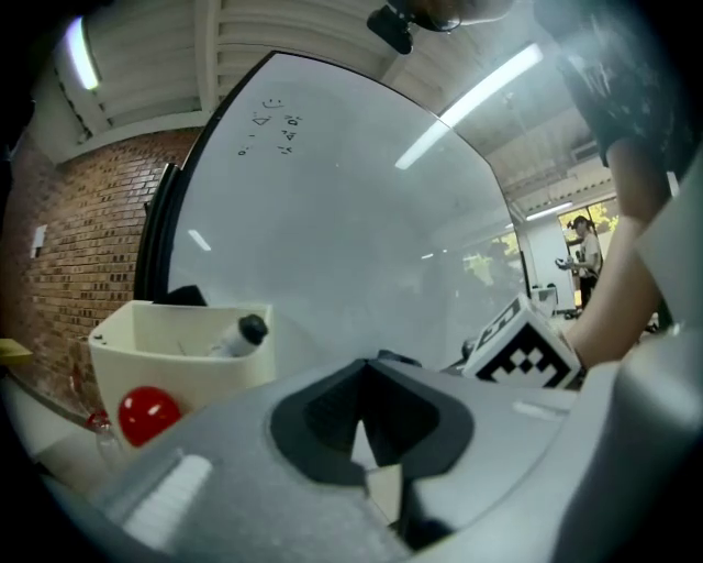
> the depth at pixel x=301, y=258 (cm)? A rough figure will do.
around 20 centimeters
> What's the z-distance of pixel x=299, y=317 from the camera (cm)? A rough figure will do.
around 20 centimeters
> Length of the straight line joining pixel x=382, y=205 and pixel x=223, y=251 (cm)? A rough figure will do.
around 25 centimeters
> Could you estimate how far pixel x=223, y=251 is from the camera (cm)? A rough figure will do.
around 16 centimeters
> Determine the distance from pixel x=301, y=258 to pixel x=302, y=340. (in cm) A rough figure will do.
around 10 centimeters
> How far does pixel x=400, y=172 lie from the point of view of this shot (cm)? A rough figure will do.
around 31 centimeters
